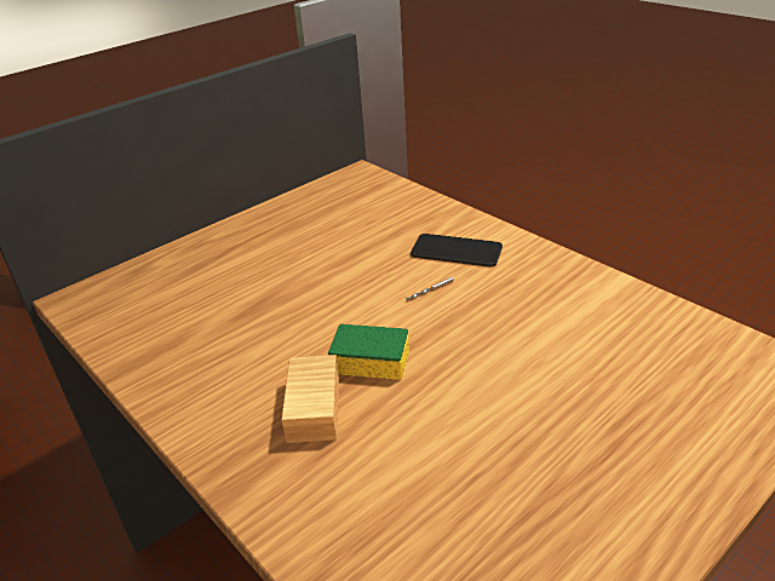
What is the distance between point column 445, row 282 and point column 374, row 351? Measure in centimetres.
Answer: 23.4 cm
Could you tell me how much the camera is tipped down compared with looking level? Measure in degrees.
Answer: 35 deg
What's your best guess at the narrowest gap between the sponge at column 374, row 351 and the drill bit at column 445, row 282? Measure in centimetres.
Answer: 11.4 cm
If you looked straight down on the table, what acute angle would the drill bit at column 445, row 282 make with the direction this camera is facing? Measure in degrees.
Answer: 59 deg
